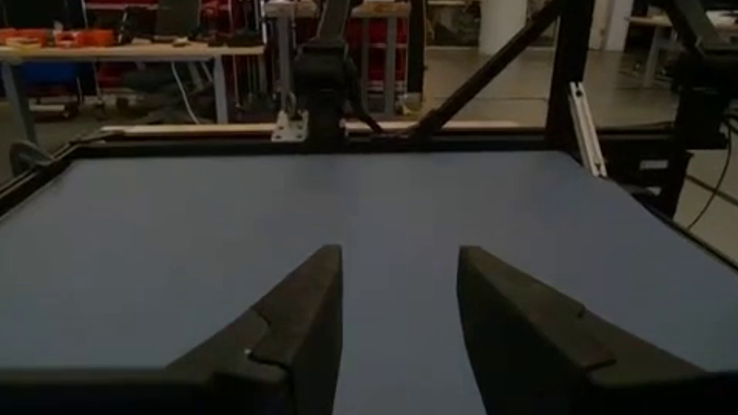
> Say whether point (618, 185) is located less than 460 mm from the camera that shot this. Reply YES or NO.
NO
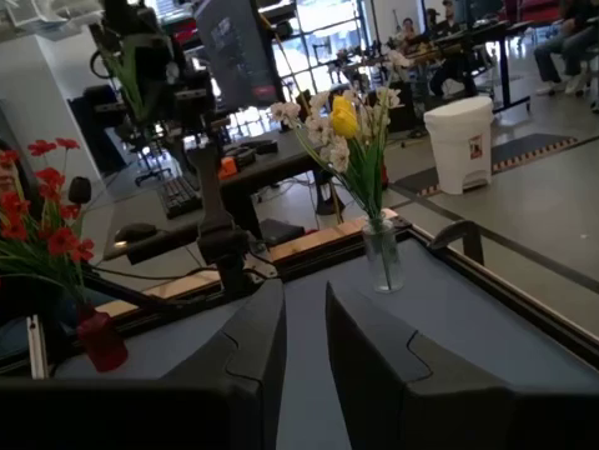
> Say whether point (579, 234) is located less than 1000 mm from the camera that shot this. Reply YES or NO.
NO
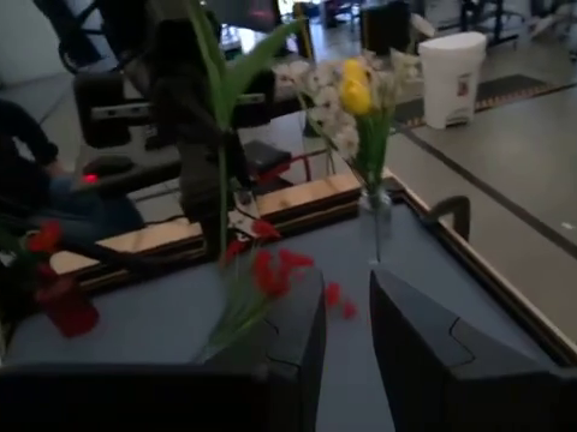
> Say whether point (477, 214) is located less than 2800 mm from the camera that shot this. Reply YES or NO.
YES
